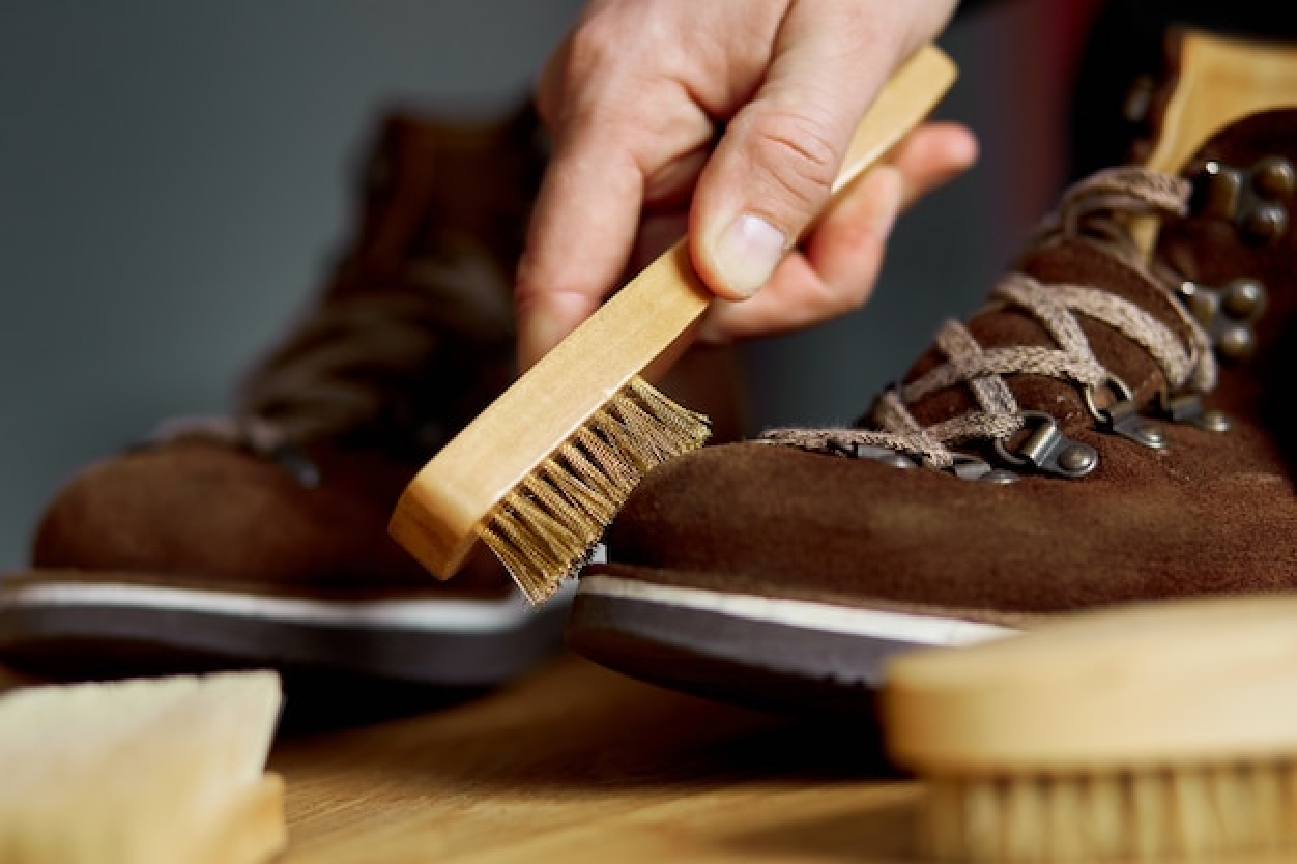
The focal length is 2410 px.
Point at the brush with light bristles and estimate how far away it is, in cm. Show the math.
Position in the image: (597, 407)
Edges: (436, 572), (941, 54)
Span in the image = √((941 - 436)² + (572 - 54)²) = 723 px
Physical span ≈ 14.5 cm
Depth = focal length × physical span / span in the image = 2410 × 14.5 / 723 = 48.3 cm
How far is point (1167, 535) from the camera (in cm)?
45.9
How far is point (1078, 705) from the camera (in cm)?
37.2
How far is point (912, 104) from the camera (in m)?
0.574
